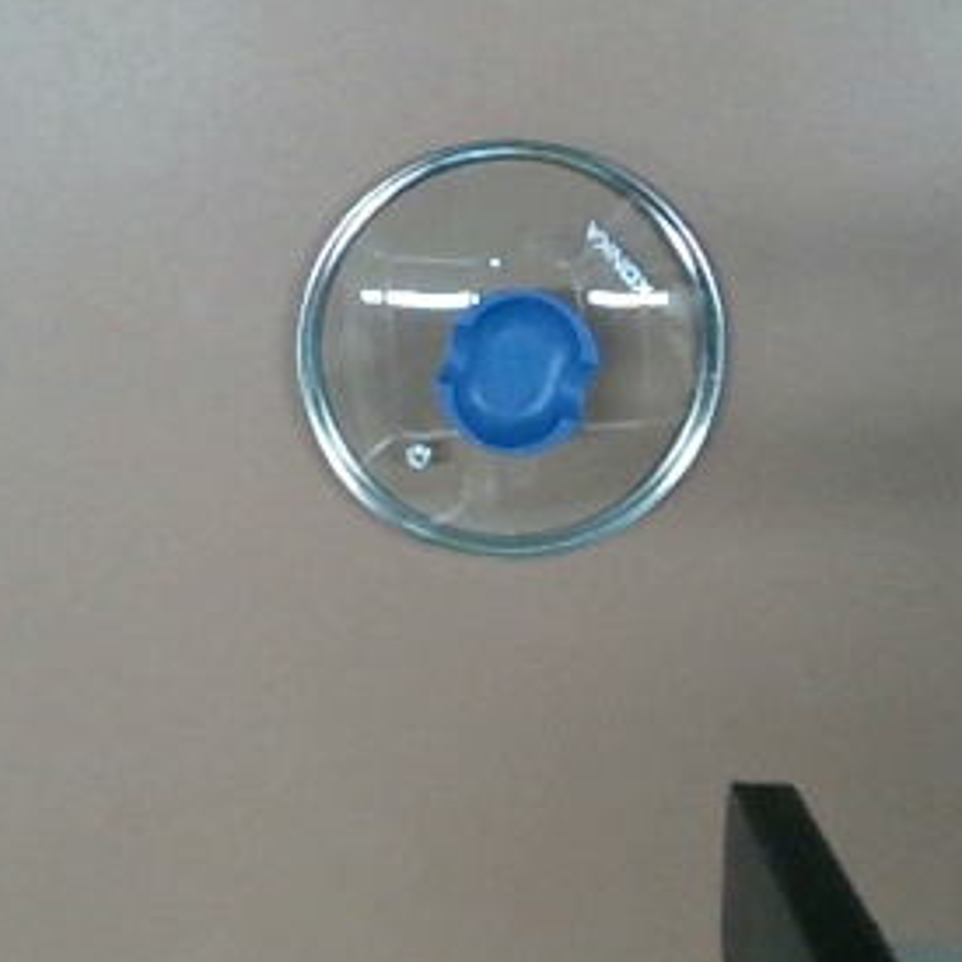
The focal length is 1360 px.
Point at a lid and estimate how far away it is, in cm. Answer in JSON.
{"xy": [508, 348], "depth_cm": 50.4}
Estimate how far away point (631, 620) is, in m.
0.57
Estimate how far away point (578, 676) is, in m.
0.58
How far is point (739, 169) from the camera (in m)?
0.54
